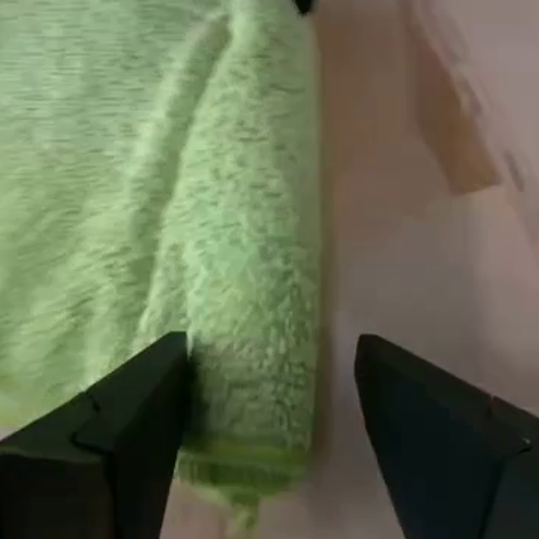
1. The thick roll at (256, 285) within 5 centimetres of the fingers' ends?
yes
